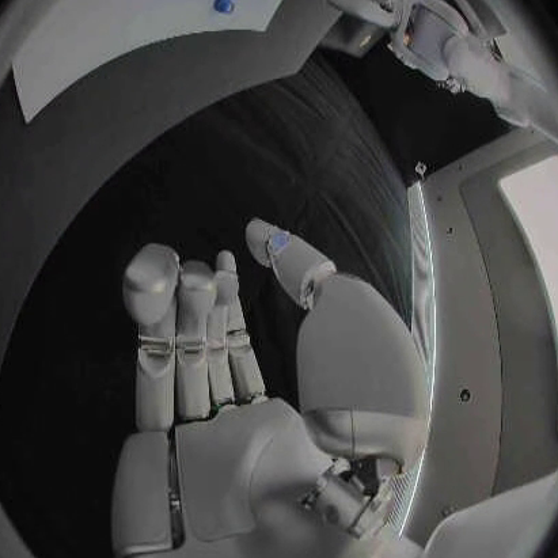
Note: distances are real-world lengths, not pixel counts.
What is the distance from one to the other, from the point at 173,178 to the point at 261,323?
0.487m

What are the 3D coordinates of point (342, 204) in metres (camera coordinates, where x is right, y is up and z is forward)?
(0.385, 0.362, 1.038)

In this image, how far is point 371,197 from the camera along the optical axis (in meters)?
1.337

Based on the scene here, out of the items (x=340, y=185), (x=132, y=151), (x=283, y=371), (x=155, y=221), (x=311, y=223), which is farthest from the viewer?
(x=340, y=185)

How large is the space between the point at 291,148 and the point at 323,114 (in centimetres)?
65.7

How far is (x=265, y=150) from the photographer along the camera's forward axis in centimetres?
77.0

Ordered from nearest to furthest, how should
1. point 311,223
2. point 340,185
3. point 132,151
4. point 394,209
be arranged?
point 132,151, point 311,223, point 340,185, point 394,209

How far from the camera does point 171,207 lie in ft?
1.608

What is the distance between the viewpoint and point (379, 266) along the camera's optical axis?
116.7cm

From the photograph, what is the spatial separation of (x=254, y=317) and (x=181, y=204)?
1.229 feet

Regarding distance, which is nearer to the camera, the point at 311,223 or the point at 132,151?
the point at 132,151

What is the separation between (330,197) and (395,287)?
2.711 feet

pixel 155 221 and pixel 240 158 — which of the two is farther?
pixel 240 158

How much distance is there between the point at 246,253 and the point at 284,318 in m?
0.224

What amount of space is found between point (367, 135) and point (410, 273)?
1299 millimetres

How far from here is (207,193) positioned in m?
0.569

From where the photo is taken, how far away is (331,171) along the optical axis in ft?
3.451

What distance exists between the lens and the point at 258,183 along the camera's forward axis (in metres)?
0.705

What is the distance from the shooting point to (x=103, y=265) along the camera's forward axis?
29.8 cm

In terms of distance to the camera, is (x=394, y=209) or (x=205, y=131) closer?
(x=205, y=131)

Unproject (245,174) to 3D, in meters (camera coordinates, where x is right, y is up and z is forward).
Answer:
(-0.131, 0.334, 0.677)

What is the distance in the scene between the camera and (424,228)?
182.2cm

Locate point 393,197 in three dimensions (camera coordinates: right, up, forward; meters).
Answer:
(1.245, 0.725, 1.720)
